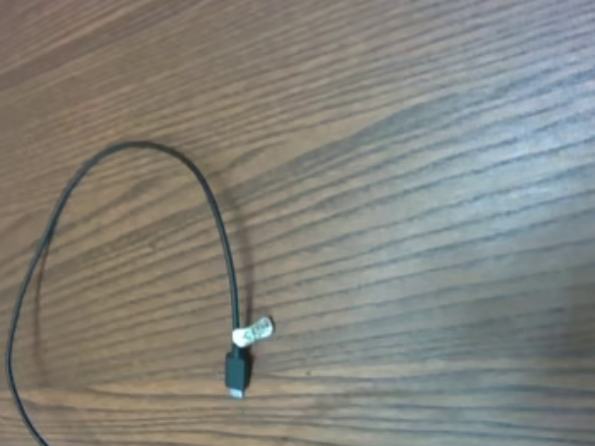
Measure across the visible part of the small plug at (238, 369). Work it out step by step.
Real span ~ 2.9 cm
Edges: (238, 347), (238, 397)
Span in pixels = 397 - 347 = 50 px
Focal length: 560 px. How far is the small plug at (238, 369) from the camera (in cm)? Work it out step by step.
Depth = focal length * real span / span in pixels = 560 * 2.9 / 50 = 32.5 cm
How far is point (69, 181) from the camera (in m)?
0.350
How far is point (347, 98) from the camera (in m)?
0.267
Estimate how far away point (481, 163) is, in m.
0.245
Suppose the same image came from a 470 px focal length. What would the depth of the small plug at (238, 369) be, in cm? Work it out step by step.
Depth = focal length * real span / span in pixels = 470 * 2.9 / 50 = 27.3 cm
